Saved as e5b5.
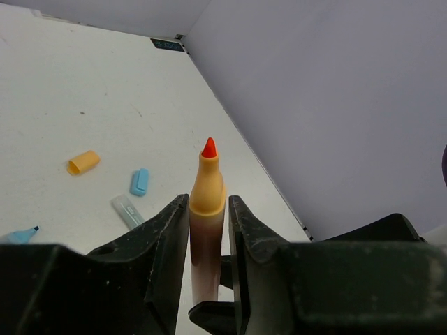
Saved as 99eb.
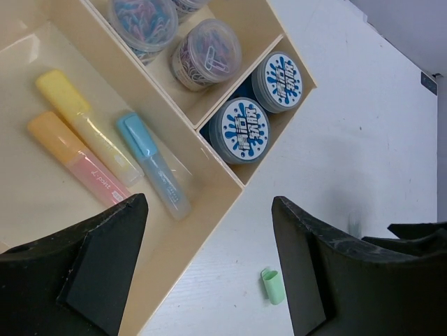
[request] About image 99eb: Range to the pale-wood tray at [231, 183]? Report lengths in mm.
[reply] From the lens, the pale-wood tray at [231, 183] is about 265 millimeters away.
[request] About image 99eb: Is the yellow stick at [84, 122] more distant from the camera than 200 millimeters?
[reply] yes
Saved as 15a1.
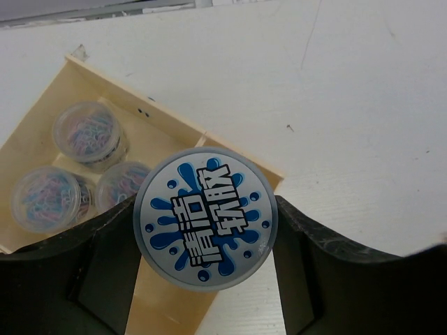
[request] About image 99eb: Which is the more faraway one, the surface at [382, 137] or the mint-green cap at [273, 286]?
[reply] Given the surface at [382, 137] and the mint-green cap at [273, 286], the farther one from the lens is the surface at [382, 137].
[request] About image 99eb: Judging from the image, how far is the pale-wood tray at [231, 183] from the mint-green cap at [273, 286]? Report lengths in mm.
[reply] The Euclidean distance from the pale-wood tray at [231, 183] to the mint-green cap at [273, 286] measures 176 millimeters.
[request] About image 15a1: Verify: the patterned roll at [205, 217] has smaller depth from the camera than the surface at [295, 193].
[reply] yes
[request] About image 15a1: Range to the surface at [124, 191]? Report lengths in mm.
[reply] Relative to the camera, the surface at [124, 191] sits at a depth of 239 millimeters.
